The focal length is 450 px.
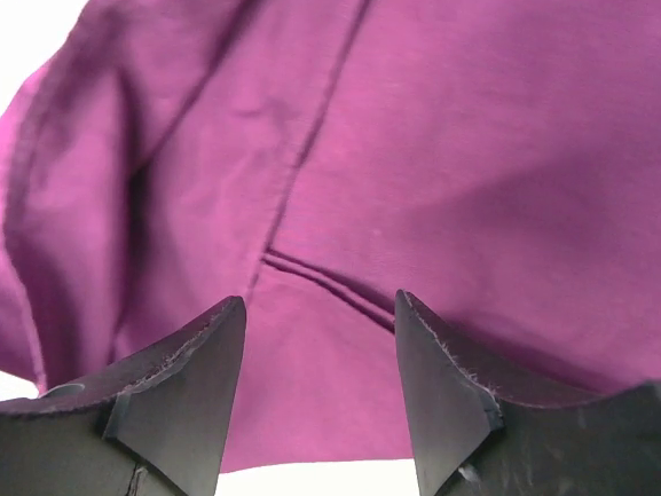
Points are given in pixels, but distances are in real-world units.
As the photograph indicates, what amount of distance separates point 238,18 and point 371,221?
0.10 meters

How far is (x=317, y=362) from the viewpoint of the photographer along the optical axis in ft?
0.78

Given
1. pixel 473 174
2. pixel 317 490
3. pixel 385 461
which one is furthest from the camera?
pixel 317 490

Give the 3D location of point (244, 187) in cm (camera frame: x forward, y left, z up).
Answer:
(22.2, 4.2, 3.0)

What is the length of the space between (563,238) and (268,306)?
14.8cm

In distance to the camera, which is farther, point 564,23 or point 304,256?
point 304,256

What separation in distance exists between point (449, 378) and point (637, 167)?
0.10 m

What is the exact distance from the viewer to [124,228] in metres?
0.25

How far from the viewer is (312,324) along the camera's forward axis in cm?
22.7

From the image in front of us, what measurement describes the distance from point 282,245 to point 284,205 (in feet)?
0.07

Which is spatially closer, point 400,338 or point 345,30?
point 400,338

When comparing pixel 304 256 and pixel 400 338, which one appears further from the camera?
pixel 304 256

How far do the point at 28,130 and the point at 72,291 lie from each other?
3.56 inches

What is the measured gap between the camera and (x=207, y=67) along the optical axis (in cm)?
20.5

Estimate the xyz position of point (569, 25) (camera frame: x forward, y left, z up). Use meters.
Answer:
(0.126, -0.068, 0.063)

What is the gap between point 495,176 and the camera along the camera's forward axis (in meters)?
0.15

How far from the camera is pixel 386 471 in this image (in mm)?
260

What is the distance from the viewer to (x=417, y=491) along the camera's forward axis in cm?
25.4

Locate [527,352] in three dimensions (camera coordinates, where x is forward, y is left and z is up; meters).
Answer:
(0.169, -0.074, -0.039)

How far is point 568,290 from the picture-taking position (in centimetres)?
15.3

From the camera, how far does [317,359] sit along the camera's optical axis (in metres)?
0.24

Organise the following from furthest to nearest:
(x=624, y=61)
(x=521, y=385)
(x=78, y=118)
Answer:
(x=78, y=118)
(x=624, y=61)
(x=521, y=385)
